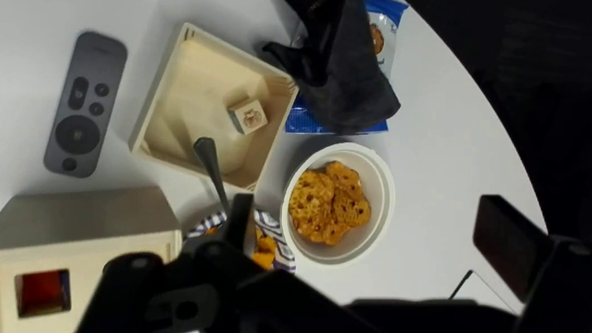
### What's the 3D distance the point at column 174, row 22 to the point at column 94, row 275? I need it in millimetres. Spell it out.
two hundred sixty millimetres

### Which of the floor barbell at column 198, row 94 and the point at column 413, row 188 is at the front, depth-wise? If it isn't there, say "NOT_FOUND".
NOT_FOUND

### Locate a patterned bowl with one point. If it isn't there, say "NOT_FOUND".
column 278, row 233

